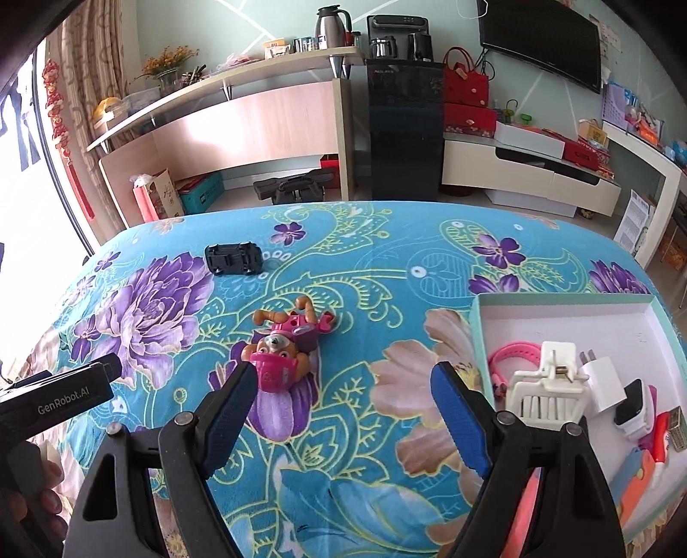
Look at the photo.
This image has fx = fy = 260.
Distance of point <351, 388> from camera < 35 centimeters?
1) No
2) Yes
2
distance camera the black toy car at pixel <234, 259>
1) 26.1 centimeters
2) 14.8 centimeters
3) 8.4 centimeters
1
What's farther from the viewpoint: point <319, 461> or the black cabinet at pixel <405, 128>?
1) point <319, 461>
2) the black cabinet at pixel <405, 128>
2
